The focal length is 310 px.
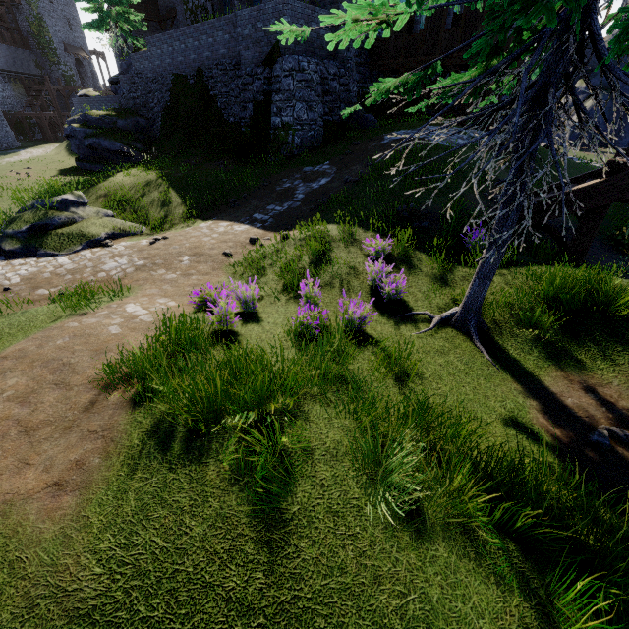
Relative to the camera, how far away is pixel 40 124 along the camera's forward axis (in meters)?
39.7

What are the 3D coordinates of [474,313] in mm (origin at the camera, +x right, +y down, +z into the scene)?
(2680, -25, 5277)

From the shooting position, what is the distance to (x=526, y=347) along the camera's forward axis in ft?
16.1

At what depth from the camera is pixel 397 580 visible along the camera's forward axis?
2326 millimetres

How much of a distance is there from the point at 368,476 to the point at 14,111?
59903 mm

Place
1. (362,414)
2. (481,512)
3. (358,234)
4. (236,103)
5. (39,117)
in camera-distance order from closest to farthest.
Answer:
(481,512)
(362,414)
(358,234)
(236,103)
(39,117)

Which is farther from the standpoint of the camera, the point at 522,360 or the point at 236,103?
the point at 236,103

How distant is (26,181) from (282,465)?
2711 cm

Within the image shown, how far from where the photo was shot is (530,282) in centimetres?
583

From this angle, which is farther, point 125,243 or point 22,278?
point 125,243

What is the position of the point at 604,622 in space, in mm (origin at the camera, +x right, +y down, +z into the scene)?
(1933, 2051, 2094)

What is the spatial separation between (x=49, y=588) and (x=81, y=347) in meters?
3.24

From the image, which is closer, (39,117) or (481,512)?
(481,512)

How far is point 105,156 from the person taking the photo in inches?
941

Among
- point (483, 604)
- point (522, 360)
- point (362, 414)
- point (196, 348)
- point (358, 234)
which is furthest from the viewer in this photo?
point (358, 234)

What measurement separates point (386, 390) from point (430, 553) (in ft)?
6.24

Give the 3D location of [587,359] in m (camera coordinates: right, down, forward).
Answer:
(4.00, 0.66, 4.61)

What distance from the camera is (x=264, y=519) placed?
2578mm

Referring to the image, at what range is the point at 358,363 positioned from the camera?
463 centimetres

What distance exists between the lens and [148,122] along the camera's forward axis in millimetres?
23844

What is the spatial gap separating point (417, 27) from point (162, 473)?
28.7 m

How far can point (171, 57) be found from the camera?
2000 centimetres

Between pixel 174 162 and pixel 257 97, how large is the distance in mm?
5854
